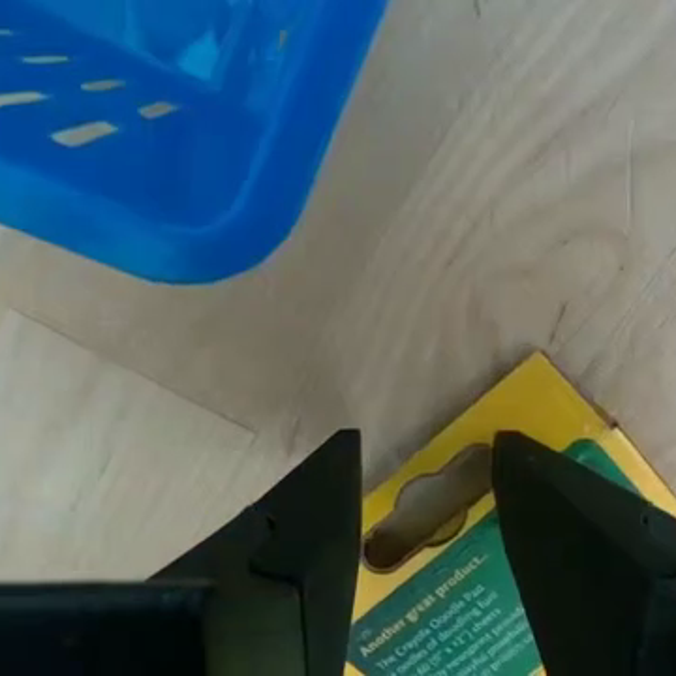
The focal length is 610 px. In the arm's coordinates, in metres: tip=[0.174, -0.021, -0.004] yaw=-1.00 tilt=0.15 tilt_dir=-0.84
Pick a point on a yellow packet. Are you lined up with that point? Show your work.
Yellow packet: pixel (460, 598)
Going straight down, the gripper lands at: (429, 445)
Error right in the picture ≈ 0.006 m
Error up in the picture ≈ -0.030 m
Picture right, in the arm's axes = (cos(yaw), sin(yaw)) = (cos(-1.00), sin(-1.00)) = (0.540, -0.841)
Picture up, in the arm's axes = (-sin(yaw), cos(yaw)) = (0.841, 0.540)
Move = error right * picture right + error up * picture up = 0.006 * (0.540, -0.841) + (-0.030) * (0.841, 0.540) = (-0.022, -0.021) m
New position = tip + move = (0.174, -0.021) + (-0.022, -0.021) = (0.152, -0.042) m
Length of the move = sqrt((-0.022)^2 + (-0.021)^2) = 0.030 m
Lined up (within 0.02 m)? 0.030 >= 0.02, so no
